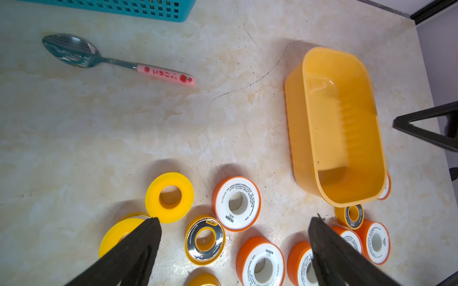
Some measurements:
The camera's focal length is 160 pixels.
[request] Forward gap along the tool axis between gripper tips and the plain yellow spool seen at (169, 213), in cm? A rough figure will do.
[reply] 7cm along the approach axis.
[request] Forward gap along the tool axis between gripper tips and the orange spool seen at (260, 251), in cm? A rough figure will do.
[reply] 7cm along the approach axis.
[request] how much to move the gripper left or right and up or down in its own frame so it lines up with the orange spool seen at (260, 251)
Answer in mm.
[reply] Aligning the claw with the orange spool seen at (260, 251) in gripper coordinates takes 43mm to the right and 152mm down.
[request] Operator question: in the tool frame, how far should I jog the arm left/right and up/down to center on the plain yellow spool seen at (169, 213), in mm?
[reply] It's 75mm to the left and 78mm down in the gripper's frame.
